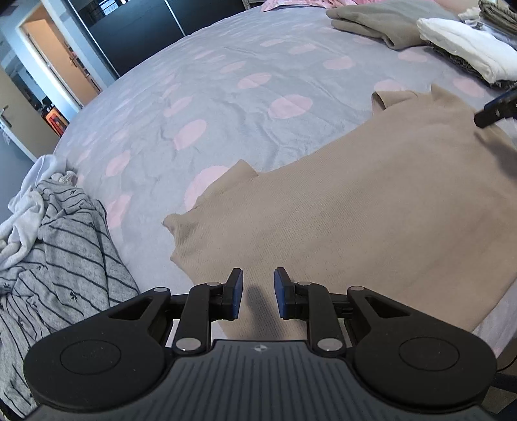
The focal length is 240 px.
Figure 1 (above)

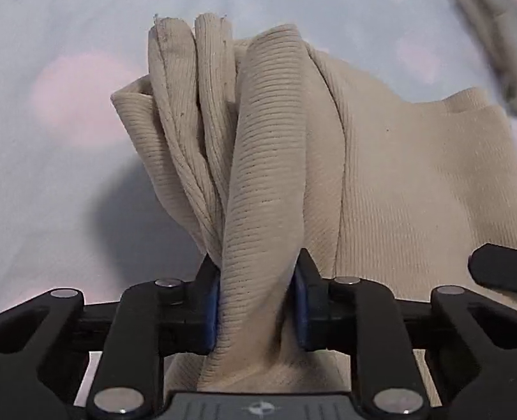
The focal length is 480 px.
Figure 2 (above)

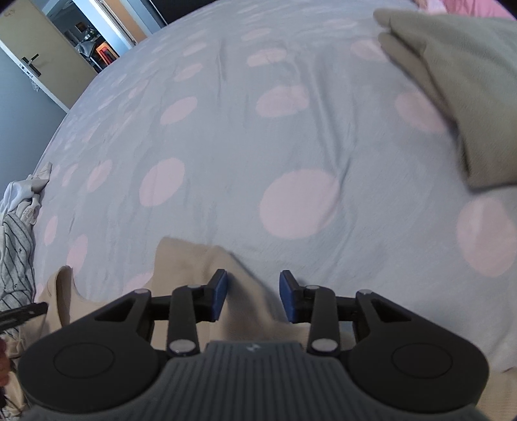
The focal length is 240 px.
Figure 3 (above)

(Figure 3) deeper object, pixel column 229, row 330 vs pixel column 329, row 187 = pixel column 329, row 187
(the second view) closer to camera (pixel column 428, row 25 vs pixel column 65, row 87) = pixel column 65, row 87
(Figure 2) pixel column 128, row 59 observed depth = 29 cm
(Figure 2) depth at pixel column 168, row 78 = 15 cm
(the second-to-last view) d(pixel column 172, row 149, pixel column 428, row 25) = 54 cm
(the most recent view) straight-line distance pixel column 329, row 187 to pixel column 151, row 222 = 19 cm
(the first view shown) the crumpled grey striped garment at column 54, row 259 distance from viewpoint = 24 cm
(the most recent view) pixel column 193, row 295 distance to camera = 9 cm
